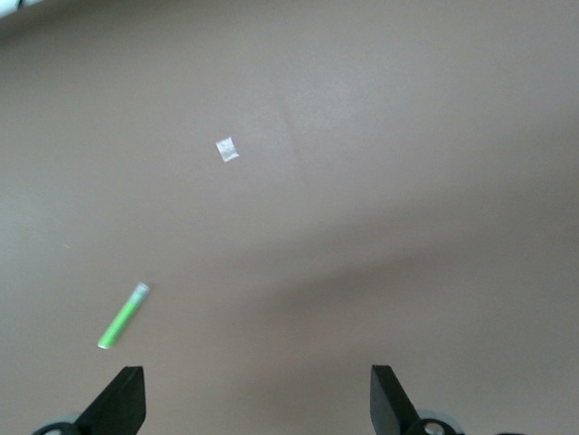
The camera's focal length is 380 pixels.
Between the spot at (494, 41) and the spot at (28, 323), which is further from where the shot was taken?
spot at (28, 323)

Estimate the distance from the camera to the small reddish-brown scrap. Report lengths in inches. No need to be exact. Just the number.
Not in this picture.

Between the spot at (22, 111) and the spot at (486, 334), what's the distance? Report lengths in inches. No need to be exact. Just the number.
30

Range to the small pale scrap? Report lengths in inches. No need to be exact. Just the number.
22

